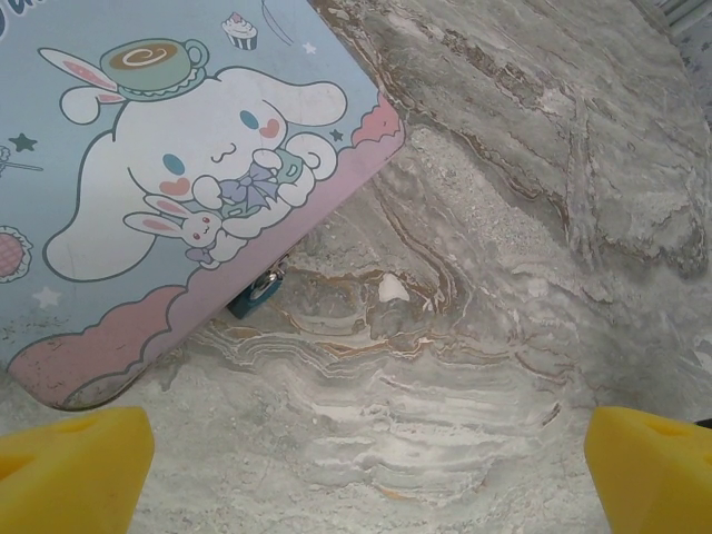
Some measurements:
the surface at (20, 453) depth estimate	7 centimetres.
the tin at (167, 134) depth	15 centimetres.
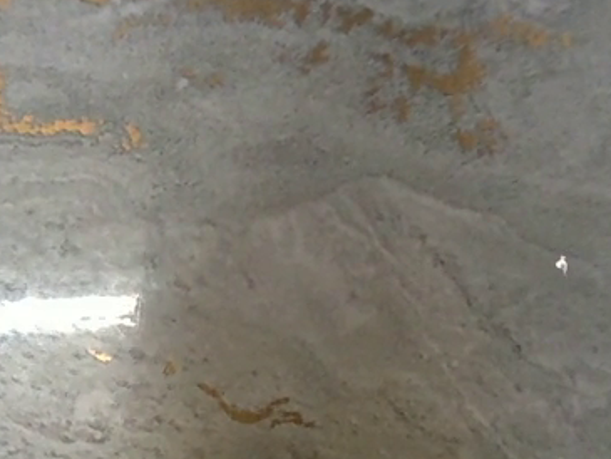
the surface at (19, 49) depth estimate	7 centimetres.
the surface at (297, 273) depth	8 centimetres.
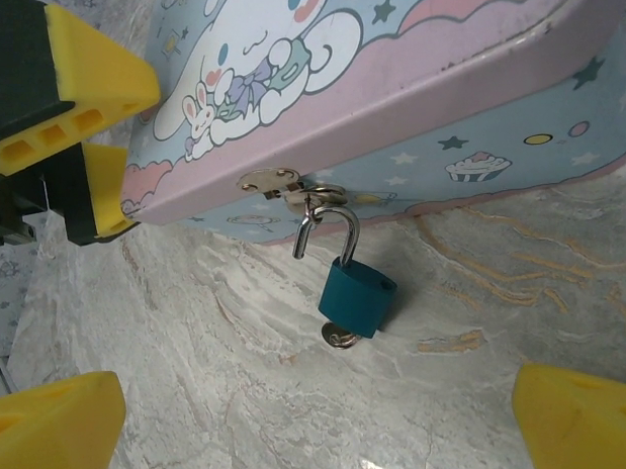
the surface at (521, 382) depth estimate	9 centimetres.
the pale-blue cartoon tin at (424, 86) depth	8 centimetres.
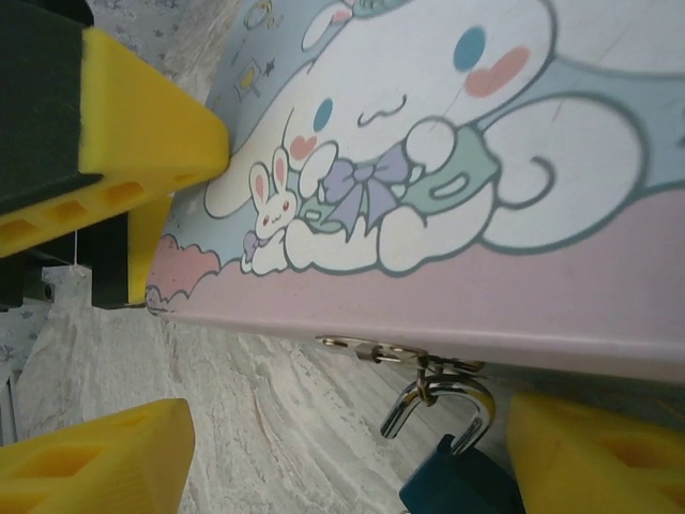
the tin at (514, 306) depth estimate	5 centimetres.
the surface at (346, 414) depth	15 centimetres.
